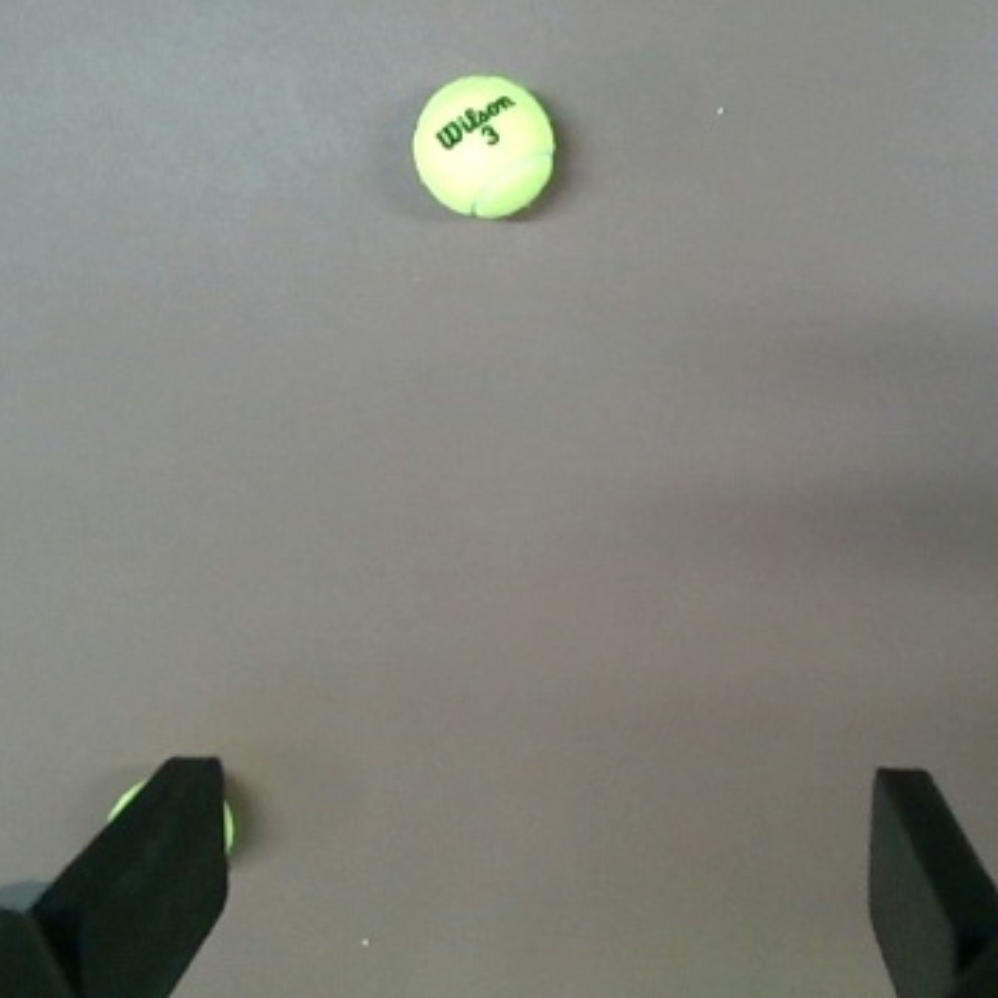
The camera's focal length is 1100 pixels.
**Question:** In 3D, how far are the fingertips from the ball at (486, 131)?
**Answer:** 40.8 cm.

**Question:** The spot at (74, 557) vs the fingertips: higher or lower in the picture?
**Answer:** Higher.

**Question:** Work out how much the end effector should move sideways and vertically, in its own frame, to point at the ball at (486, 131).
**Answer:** Left: 5.3 cm / up: 16.4 cm.

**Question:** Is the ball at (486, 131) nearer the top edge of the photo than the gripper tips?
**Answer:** Yes.

